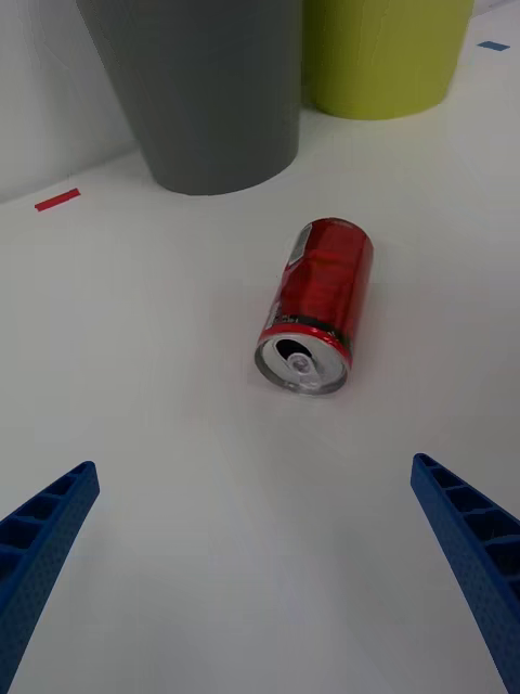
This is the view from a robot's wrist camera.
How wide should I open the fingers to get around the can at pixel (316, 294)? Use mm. 48 mm
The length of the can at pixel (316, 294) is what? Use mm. 111 mm
